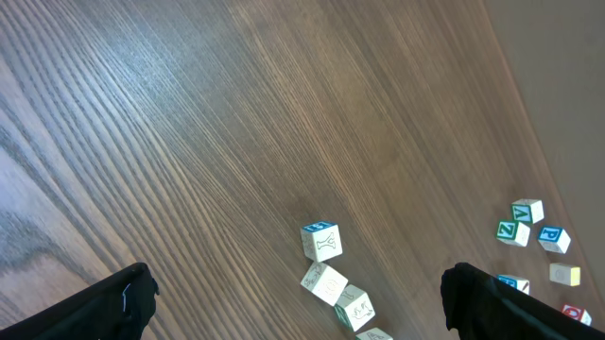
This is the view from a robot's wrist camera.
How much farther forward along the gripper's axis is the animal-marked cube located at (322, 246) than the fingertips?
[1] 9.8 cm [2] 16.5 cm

[2]

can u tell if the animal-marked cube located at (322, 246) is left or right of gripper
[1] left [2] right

[2]

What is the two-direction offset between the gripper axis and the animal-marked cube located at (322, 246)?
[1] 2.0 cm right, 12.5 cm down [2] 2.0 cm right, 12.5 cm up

[1]

